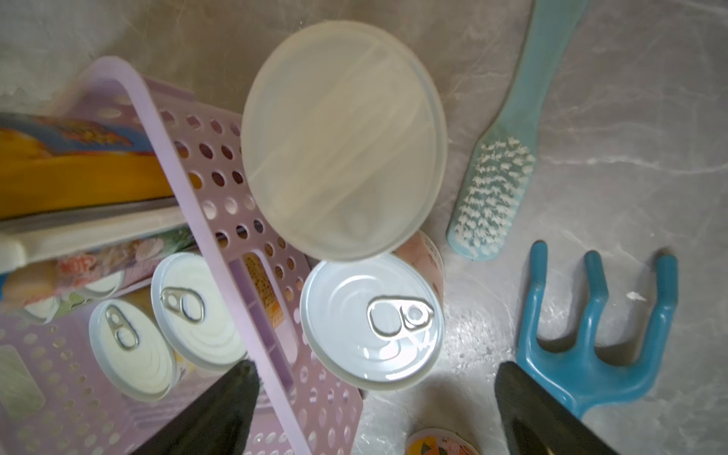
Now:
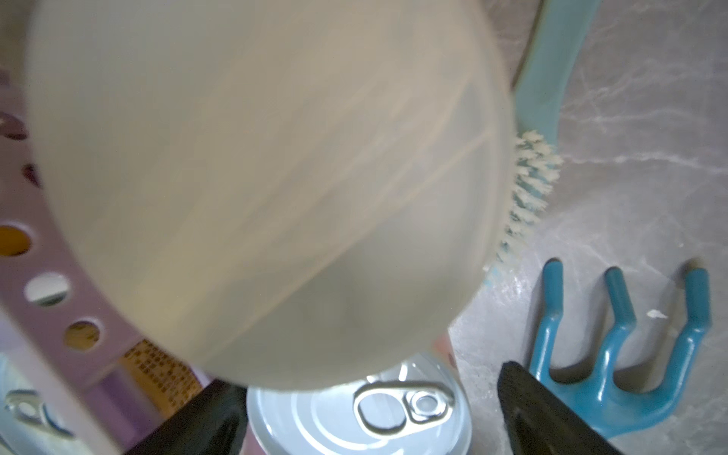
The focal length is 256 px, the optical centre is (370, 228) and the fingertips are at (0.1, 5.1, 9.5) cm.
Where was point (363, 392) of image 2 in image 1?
[374, 301]
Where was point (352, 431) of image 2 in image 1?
[364, 331]
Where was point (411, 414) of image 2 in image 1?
[404, 322]
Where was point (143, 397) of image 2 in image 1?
[253, 284]
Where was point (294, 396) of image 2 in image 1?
[334, 292]
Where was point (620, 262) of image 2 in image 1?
[597, 247]
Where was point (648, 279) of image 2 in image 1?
[624, 263]
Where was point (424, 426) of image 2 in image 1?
[413, 332]
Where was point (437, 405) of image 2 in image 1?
[422, 315]
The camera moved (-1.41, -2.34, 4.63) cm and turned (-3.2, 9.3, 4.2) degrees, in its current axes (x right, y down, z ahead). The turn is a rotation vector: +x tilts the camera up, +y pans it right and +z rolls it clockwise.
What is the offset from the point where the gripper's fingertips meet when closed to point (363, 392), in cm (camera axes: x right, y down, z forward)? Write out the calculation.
In image 1: (374, 301)
Lens distortion: small
With the camera's turn undone = (374, 301) rotated by (3.2, -9.3, -4.2) degrees = (337, 287)
Disparity in y = 287 - 392 = -105 px
Pixels from centre = 287 - 228 = 59 px
Depth = (focal length * move down - pixels from centre * move ahead) / disparity = (256 * (-2.34) - 59 * 4.63) / (-105) = (-599.04 - 273.17) / (-105) = -872.21 / (-105) = 8.3 cm
Right of the camera ~ -0.2 cm
Down from the camera ~ 5.0 cm
From the fingertips = (right, down, depth) - fingertips = (-0.2, 5.0, 8.3) - (0.1, 5.1, 9.5) = (-0.3, -0.1, -1.2) cm
Between the fingers? yes
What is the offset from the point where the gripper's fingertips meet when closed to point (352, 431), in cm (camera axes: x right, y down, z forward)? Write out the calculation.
In image 1: (364, 331)
Lens distortion: small
With the camera's turn undone = (364, 331) rotated by (3.2, -9.3, -4.2) degrees = (330, 318)
Disparity in y = 318 - 431 = -113 px
Pixels from centre = 318 - 228 = 90 px
Depth = (focal length * move down - pixels from centre * move ahead) / disparity = (256 * (-2.34) - 90 * 4.63) / (-113) = (-599.04 - 416.7) / (-113) = -1015.74 / (-113) = 9.0 cm
Right of the camera ~ -0.7 cm
Down from the camera ~ 6.7 cm
From the fingertips = (right, down, depth) - fingertips = (-0.7, 6.7, 9.0) - (0.1, 5.1, 9.5) = (-0.8, 1.6, -0.5) cm
Between the fingers? maybe
